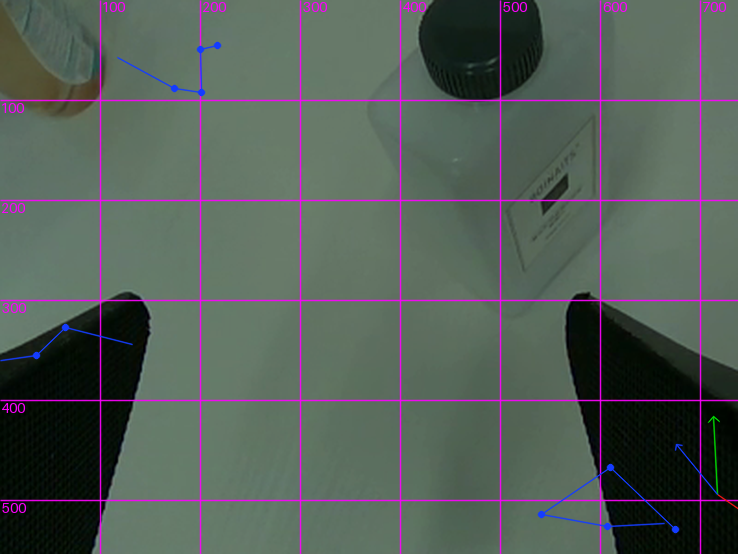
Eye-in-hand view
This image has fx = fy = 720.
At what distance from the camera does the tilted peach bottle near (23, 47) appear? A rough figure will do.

427 millimetres

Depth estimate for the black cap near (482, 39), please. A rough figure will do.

200 millimetres

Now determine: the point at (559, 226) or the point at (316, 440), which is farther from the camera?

The point at (316, 440)

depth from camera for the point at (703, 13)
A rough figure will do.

374 millimetres

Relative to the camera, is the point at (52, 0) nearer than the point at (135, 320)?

No

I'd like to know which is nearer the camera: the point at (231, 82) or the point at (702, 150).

The point at (702, 150)

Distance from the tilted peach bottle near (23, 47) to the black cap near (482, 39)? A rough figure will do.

341 millimetres

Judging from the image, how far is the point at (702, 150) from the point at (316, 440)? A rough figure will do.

236 millimetres

